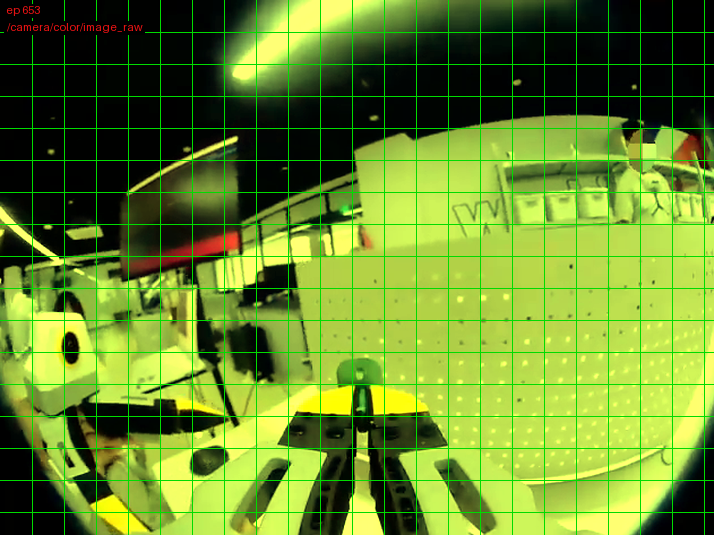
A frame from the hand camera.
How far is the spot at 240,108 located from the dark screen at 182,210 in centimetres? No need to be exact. 203 cm.
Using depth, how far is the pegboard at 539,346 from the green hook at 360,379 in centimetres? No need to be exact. 21 cm.
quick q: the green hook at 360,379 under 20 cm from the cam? Yes.
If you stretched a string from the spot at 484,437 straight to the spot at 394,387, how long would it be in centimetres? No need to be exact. 15 cm.
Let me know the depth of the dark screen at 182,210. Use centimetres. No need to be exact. 55 cm.
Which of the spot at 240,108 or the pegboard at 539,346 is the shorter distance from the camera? The pegboard at 539,346.
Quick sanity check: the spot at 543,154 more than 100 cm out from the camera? Yes.
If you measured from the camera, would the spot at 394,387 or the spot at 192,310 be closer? The spot at 394,387.
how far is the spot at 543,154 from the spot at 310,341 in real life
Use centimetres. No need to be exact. 293 cm.
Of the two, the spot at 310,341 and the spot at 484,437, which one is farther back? The spot at 310,341.
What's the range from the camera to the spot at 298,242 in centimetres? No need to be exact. 464 cm.
